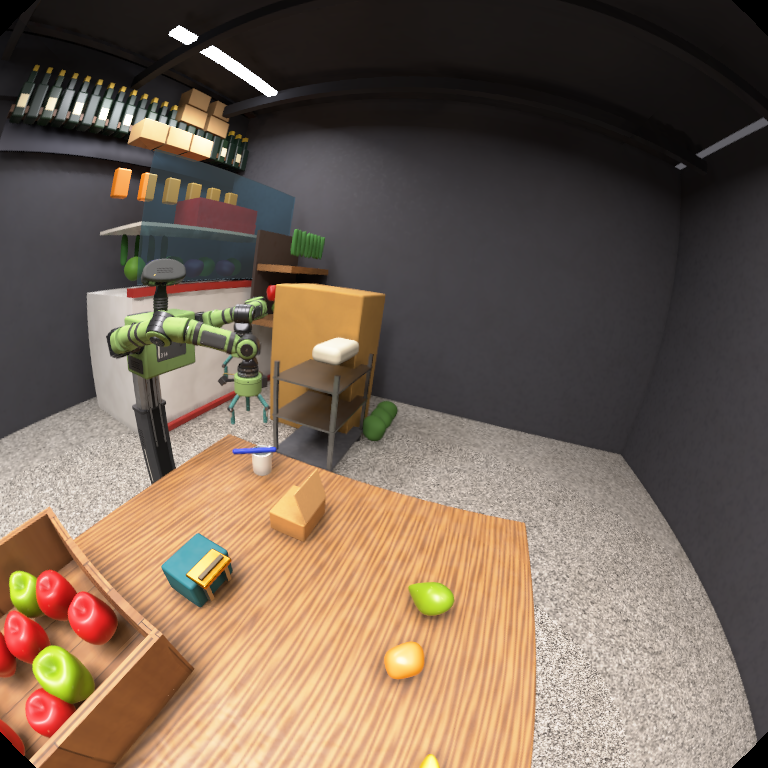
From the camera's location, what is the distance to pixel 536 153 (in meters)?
2.62

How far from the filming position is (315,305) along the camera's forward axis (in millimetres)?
2525

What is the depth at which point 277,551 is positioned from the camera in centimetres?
70.0

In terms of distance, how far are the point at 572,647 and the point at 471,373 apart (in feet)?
9.92

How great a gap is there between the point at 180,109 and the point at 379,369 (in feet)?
14.13

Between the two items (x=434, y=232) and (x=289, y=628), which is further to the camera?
(x=434, y=232)

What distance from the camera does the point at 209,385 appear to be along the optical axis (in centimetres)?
294.5

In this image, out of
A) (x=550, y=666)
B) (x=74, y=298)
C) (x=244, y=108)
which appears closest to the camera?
(x=550, y=666)

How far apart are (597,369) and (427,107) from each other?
384.7 cm

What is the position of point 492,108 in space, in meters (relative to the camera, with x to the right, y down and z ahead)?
(1.308, -3.320, 2.560)

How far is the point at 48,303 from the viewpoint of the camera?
1.75 m

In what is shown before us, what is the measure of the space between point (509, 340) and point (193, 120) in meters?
4.75

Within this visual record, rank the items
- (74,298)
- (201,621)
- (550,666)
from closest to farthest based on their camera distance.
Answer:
(201,621), (550,666), (74,298)

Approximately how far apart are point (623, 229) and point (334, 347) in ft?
11.62

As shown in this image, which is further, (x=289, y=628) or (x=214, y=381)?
(x=214, y=381)

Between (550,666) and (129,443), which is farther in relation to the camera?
(129,443)

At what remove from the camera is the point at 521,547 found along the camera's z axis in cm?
81.5

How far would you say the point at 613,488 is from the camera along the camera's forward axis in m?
2.56

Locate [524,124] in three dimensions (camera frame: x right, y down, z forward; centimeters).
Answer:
(166.7, -307.8, 252.9)

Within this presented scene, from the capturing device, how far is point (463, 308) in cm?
343.9

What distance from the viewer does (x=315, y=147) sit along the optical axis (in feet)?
10.73

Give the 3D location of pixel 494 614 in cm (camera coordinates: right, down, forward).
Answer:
(27.1, 56.5, 58.6)

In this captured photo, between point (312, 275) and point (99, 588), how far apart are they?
155.22 inches
